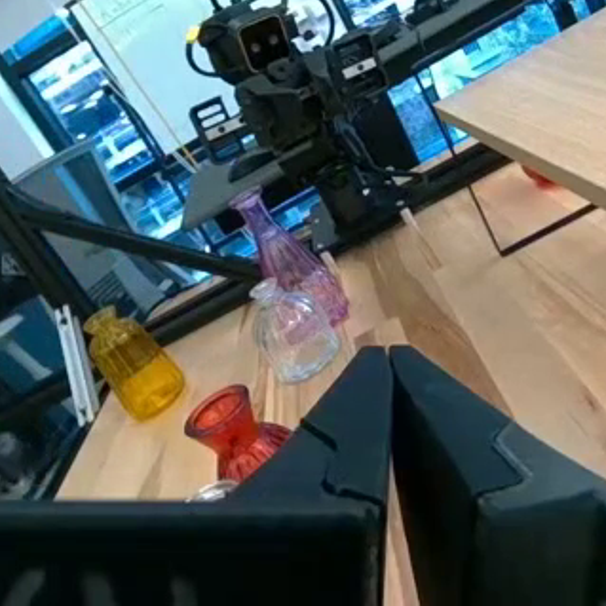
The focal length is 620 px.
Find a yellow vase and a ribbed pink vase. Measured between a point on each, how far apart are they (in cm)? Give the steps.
Yellow vase: pixel (143, 377), depth ≈ 60.9 cm
Ribbed pink vase: pixel (291, 265), depth ≈ 56.0 cm
Difference in the image plane ≈ 18.7 cm
Depth difference = 60.9 - 56.0 = 4.9 cm
Total distance = √(difference in the image plane² + depth difference²) = √(18.7² + 4.9²) = 19.3 cm
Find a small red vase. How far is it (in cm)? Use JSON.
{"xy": [246, 441], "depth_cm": 30.9}
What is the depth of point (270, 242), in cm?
55.2
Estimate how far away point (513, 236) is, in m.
0.56
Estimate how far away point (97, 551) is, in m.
0.04
